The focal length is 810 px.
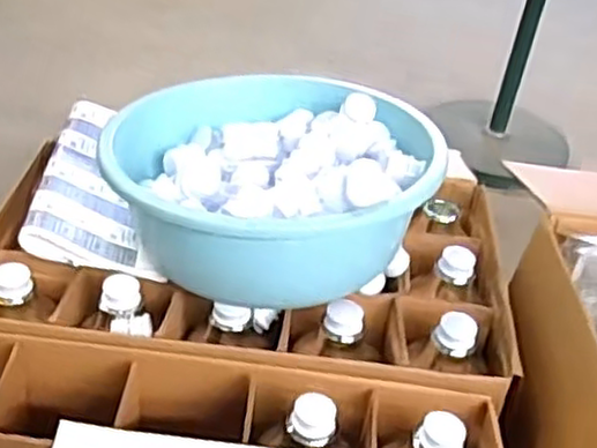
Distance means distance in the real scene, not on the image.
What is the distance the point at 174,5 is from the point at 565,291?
1.730 m

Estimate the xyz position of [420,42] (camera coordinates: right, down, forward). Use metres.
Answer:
(0.336, -0.500, 2.240)

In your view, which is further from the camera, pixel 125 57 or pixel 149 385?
pixel 125 57

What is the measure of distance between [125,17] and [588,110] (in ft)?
3.990

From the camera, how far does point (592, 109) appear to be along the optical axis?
5.863ft

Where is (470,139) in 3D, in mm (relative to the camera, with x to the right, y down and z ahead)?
(373, -184, 1776)

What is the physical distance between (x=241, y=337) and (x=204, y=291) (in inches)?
2.56

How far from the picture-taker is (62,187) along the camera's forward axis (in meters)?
0.918

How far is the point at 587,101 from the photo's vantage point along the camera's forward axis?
5.974 feet

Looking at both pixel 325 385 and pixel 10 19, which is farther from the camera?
pixel 10 19

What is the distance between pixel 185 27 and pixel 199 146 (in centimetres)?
136.5

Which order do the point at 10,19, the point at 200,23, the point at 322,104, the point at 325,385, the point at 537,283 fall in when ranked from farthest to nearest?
the point at 200,23
the point at 10,19
the point at 322,104
the point at 537,283
the point at 325,385

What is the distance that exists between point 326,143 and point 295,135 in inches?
1.57

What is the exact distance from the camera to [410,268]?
944mm

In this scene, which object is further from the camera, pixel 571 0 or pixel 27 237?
pixel 571 0

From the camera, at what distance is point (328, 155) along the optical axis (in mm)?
916

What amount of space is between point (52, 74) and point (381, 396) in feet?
4.745

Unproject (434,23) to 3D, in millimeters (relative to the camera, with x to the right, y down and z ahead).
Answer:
(386, -568, 2313)

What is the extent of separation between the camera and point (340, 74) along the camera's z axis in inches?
79.13

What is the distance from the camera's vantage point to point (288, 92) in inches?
38.92

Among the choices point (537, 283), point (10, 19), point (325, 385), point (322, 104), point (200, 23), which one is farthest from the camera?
point (200, 23)

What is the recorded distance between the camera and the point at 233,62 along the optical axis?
6.979ft

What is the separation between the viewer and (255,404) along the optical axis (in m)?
0.793
